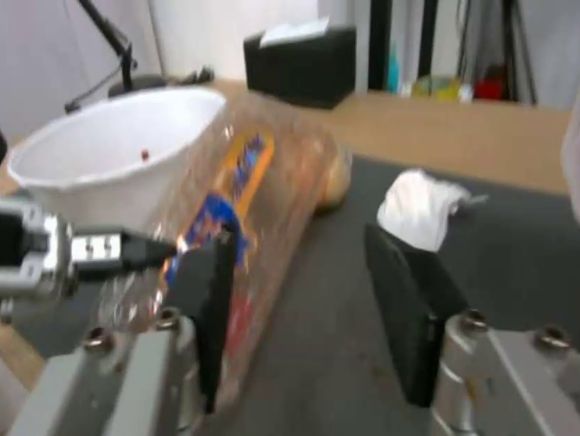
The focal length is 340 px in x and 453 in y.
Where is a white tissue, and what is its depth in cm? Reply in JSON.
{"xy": [284, 33], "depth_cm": 65.1}
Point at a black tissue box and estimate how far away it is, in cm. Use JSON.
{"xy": [307, 71], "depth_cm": 62.9}
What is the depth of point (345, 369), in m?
0.245
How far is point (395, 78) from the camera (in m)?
0.938
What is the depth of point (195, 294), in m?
0.093
